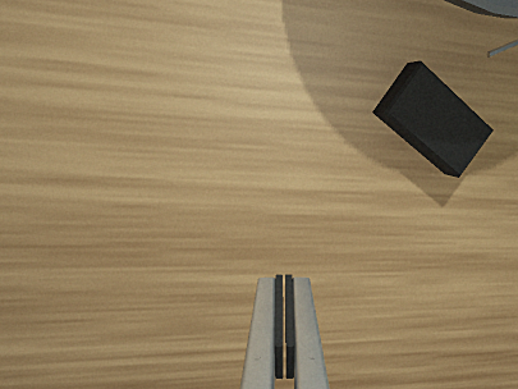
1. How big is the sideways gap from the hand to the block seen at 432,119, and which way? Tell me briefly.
73 millimeters right.
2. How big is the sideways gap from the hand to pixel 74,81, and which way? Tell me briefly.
88 millimeters left.
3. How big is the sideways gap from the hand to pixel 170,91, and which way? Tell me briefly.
50 millimeters left.
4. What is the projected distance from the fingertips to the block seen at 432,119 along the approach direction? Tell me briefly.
101 millimeters more.
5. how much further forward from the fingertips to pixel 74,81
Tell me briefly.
Roughly 86 millimeters.
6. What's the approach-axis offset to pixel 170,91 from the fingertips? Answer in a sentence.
I'd say 93 millimeters.
